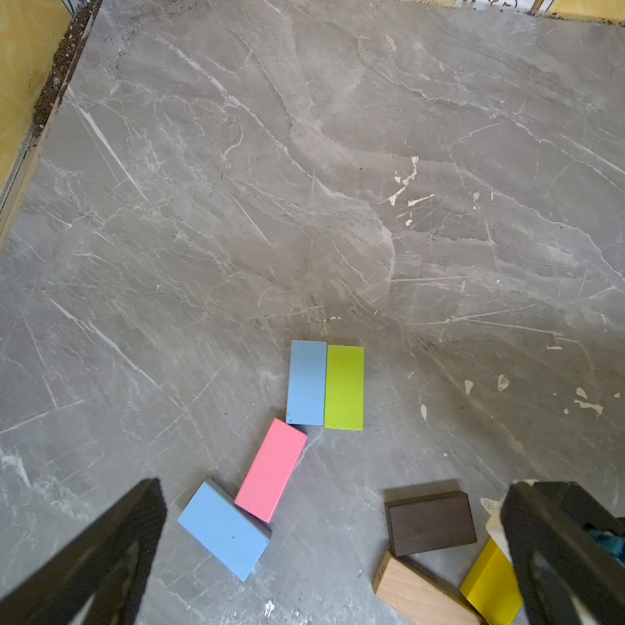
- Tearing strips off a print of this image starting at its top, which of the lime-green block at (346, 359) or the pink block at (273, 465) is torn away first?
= the lime-green block
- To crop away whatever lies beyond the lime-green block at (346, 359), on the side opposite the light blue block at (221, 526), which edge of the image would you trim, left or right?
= right
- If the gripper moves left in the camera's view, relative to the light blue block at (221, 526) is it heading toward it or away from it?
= toward it
